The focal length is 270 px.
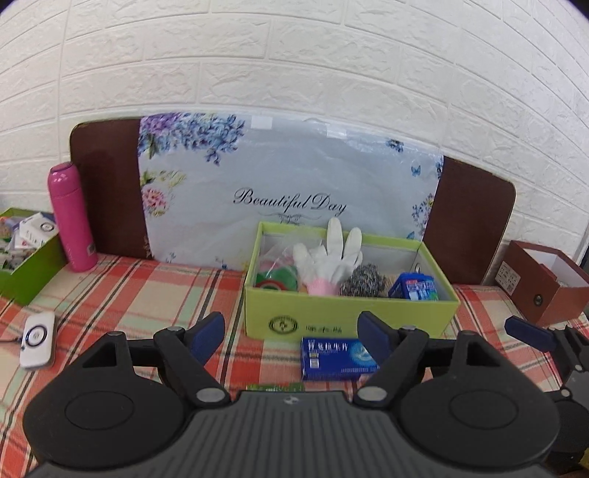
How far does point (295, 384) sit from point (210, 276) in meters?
0.233

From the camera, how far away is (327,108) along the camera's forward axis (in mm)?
363

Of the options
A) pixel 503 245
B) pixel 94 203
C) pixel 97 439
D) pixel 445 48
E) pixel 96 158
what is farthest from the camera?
pixel 503 245

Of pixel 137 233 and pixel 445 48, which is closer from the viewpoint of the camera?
pixel 445 48

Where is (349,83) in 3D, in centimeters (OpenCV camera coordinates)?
(8.6, -24.3, 34.2)

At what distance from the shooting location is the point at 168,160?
367 millimetres

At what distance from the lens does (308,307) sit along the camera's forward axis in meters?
0.305

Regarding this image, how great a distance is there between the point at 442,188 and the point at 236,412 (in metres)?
0.463

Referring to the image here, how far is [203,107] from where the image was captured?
0.356 meters

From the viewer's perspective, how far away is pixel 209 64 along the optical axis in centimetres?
32.1

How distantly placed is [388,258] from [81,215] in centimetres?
53.5

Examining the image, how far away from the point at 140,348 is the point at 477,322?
0.505 metres

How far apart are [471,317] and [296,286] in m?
0.325

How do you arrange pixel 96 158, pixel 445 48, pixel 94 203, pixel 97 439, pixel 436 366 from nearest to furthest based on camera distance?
pixel 97 439, pixel 436 366, pixel 445 48, pixel 96 158, pixel 94 203

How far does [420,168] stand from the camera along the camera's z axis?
385mm

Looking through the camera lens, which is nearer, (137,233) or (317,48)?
(317,48)

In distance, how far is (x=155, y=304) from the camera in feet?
1.184

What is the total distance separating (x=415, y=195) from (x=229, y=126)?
1.005ft

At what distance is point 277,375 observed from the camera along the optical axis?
0.295 metres

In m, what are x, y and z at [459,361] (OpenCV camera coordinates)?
(0.053, 0.035, 0.068)

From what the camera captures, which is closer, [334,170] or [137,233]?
[334,170]

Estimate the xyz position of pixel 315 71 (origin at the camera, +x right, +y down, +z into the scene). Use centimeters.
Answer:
(3.5, -25.6, 33.4)

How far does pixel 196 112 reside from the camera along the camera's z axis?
34.8cm
